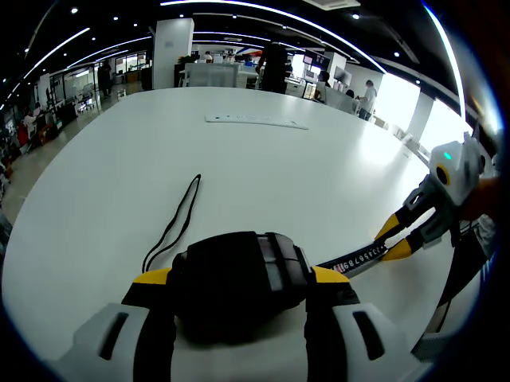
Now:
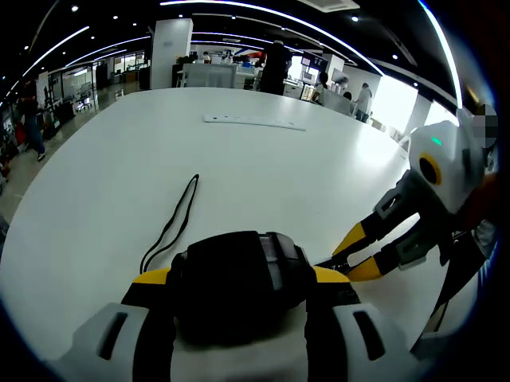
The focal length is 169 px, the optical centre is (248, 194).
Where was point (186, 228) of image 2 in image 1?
[187, 228]
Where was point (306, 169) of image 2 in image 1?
[308, 168]
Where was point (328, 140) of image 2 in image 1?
[331, 138]
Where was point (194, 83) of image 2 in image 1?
[197, 83]
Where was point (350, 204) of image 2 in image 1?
[352, 203]
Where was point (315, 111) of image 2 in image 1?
[318, 109]
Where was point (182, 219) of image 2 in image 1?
[183, 219]
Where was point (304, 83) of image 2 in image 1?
[307, 82]
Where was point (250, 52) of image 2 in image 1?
[252, 51]
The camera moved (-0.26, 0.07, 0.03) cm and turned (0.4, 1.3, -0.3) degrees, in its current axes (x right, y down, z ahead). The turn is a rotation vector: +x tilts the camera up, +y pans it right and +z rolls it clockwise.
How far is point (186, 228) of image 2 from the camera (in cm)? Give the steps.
In image 1: (187, 228)
Lens distortion: small
Corrected for the turn = (187, 228) rotated by (-0.4, -1.3, 0.3) degrees = (182, 229)
Disparity in x = 182 - 186 = -4 px, too small to triangulate
Depth ≈ 16.6 cm
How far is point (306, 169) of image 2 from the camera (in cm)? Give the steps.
In image 1: (308, 168)
Lens distortion: small
Corrected for the turn = (308, 168) rotated by (-0.4, -1.3, 0.3) degrees = (304, 170)
Disparity in x = 304 - 306 = -2 px, too small to triangulate
Depth ≈ 29.4 cm
